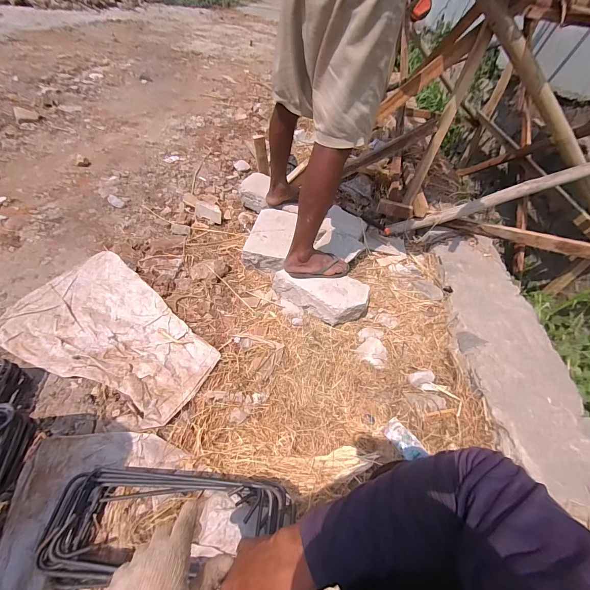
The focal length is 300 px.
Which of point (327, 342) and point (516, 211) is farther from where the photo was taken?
point (516, 211)

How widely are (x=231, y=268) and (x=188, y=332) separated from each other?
356 mm

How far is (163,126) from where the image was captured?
2304 millimetres

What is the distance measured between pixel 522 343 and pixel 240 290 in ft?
3.374

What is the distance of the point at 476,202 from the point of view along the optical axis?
143.3cm

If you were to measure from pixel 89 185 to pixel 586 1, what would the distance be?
9.763ft

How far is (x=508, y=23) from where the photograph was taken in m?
1.079

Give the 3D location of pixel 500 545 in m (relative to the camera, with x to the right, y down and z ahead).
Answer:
(0.146, 0.177, 0.213)

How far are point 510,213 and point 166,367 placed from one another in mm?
2673

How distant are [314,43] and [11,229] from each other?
4.546 feet

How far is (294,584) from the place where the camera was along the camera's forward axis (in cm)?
27.3

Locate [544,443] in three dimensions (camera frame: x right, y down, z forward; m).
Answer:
(0.667, 0.396, 0.803)

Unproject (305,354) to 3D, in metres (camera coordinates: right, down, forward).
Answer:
(0.034, 0.185, 0.929)

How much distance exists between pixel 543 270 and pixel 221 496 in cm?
236.7

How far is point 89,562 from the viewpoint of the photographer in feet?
1.879

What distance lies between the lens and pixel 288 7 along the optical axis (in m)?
0.797

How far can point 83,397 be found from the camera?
81.0cm

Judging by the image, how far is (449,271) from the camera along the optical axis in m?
1.299

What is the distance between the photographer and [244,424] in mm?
758

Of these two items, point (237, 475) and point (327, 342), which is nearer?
point (237, 475)

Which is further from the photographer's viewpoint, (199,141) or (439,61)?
(199,141)

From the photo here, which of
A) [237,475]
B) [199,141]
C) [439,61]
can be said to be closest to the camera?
[237,475]

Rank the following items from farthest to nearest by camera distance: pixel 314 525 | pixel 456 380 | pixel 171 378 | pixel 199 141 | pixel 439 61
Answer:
pixel 199 141, pixel 439 61, pixel 456 380, pixel 171 378, pixel 314 525
